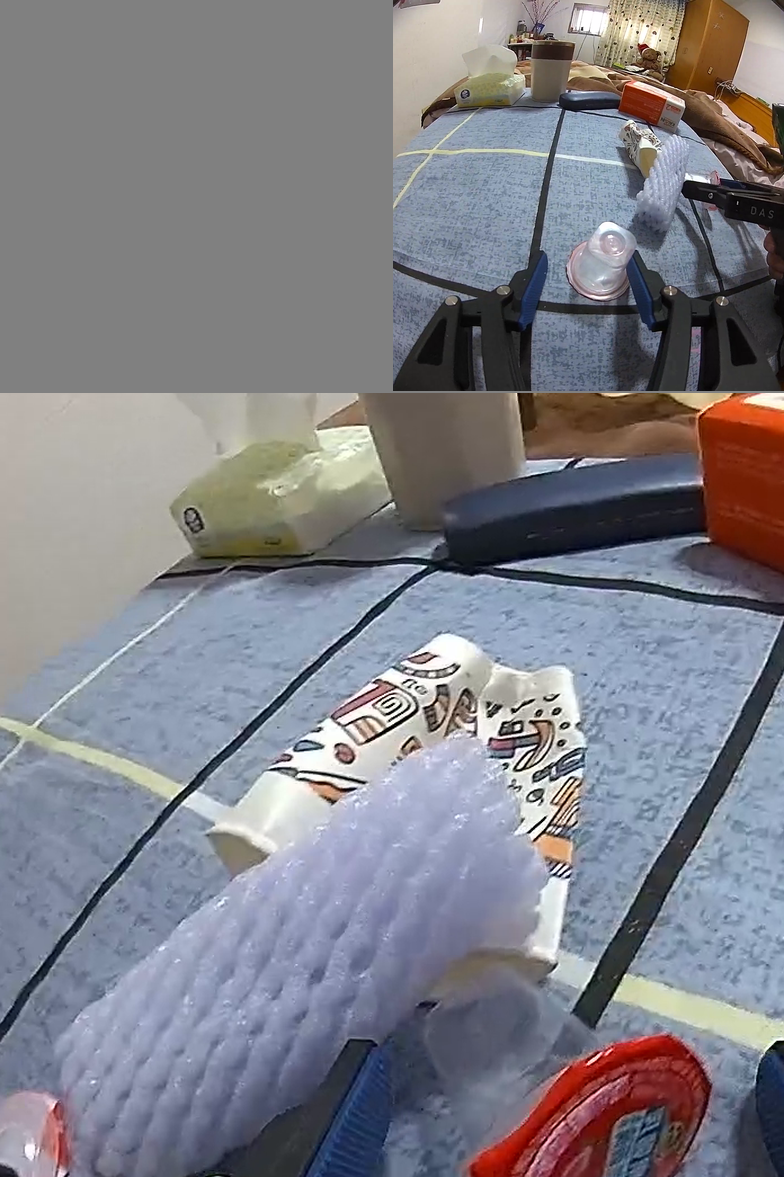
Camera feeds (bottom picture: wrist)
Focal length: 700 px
Of the red-lidded cup at pixel <584, 1176> and the point at <52, 1104>, which lies nearer to the camera?
The red-lidded cup at pixel <584, 1176>.

Checking: how far is the point at <14, 1012> from my camera right now?
19 centimetres.

Is the point at <534, 579> further away from the camera than the point at <578, 1008>?
Yes.

Which object lies further away from the lens, the point at <122, 490> or the point at <769, 442>?
The point at <122, 490>.

